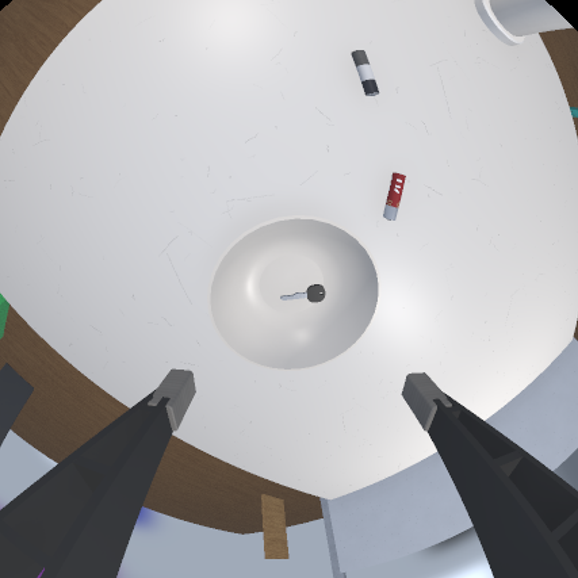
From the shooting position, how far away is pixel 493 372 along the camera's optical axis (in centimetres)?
42.3

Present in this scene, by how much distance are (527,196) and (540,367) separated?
22.22 inches

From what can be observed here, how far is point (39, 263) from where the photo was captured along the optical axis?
0.739 feet

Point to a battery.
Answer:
(394,196)

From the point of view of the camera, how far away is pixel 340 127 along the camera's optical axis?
0.216m

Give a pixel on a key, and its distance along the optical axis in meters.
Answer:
(309, 294), 0.283 meters

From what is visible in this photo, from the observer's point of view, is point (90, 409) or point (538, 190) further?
point (90, 409)

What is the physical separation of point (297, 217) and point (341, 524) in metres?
0.865

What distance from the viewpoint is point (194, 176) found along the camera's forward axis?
0.729ft

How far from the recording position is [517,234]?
0.926 feet

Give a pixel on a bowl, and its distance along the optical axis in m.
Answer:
[289, 272], 0.274 m

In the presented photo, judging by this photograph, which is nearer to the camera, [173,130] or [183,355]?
[173,130]

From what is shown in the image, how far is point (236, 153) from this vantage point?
218mm

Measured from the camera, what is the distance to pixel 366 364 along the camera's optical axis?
13.89 inches

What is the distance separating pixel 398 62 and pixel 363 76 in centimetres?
5.8

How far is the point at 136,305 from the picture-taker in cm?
27.2

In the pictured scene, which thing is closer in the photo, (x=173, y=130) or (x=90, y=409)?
(x=173, y=130)

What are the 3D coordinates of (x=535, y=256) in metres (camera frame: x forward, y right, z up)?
(0.303, 0.429, 0.072)

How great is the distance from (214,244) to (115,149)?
15.2 centimetres

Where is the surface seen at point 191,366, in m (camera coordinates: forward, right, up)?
(0.321, -0.133, -0.103)
